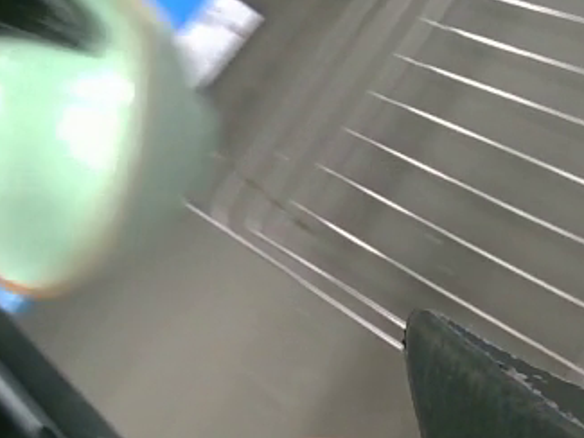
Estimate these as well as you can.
Give me the depth of the surface at (211, 52).
Answer:
About 56.1cm
Depth reading at the surface at (106, 137)?
Answer:
About 26.8cm
how far away is the surface at (241, 135) from the camera in this shot
Answer:
About 53.0cm
Say which is nearer to the lens: the surface at (130, 54) or the surface at (124, 286).
Answer:
The surface at (130, 54)
How far into the scene is the surface at (331, 194), counting from the camera?
Answer:
About 48.0cm
Estimate how far from the lens the surface at (344, 361) is.
Answer:
About 43.1cm
